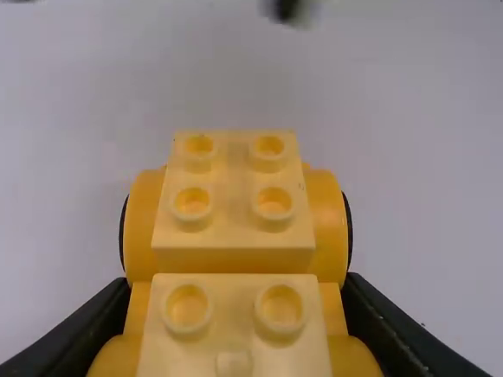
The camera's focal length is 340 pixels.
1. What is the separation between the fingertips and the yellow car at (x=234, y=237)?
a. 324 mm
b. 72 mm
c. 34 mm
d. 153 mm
c. 34 mm
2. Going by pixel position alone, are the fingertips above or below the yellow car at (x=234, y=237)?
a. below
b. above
a. below
